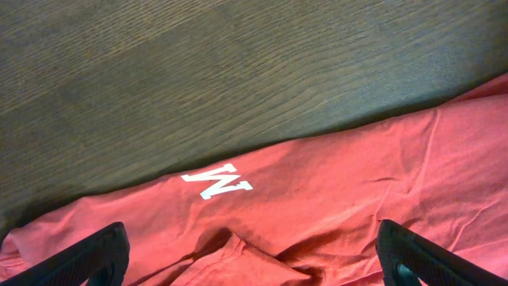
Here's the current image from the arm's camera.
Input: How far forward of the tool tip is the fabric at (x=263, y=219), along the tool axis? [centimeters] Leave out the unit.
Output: 9.0
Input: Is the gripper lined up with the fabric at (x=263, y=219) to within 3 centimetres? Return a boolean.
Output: false
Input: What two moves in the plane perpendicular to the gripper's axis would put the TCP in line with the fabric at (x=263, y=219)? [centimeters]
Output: 0.8 right and 7.6 down
